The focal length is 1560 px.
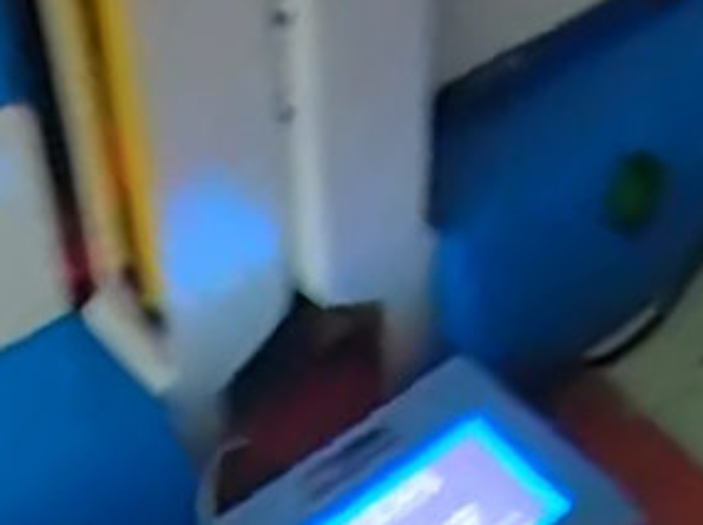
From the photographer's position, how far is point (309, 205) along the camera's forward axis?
397 mm

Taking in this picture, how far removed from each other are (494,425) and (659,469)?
0.225 ft

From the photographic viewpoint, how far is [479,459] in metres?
0.428

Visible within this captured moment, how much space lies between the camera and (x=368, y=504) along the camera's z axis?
420mm

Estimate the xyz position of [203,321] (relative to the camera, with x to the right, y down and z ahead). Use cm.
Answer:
(-3.8, 1.5, 40.8)

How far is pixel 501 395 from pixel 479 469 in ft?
0.087

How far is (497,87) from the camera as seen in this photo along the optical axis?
1.483 feet

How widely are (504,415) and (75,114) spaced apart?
0.146 m

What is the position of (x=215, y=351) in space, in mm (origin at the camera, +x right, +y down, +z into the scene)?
(-35, 23, 414)

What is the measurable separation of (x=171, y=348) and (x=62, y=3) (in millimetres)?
102

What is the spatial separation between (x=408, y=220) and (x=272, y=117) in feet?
0.219

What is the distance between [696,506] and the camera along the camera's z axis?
18.49 inches

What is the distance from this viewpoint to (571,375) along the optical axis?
46.9 centimetres

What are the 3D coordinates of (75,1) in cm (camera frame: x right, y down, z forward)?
(-6.0, -5.7, 34.6)

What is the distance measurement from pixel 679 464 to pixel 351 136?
158mm

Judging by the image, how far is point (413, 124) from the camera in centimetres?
40.2

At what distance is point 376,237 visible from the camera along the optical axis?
16.47 inches

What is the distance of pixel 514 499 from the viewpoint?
421 mm
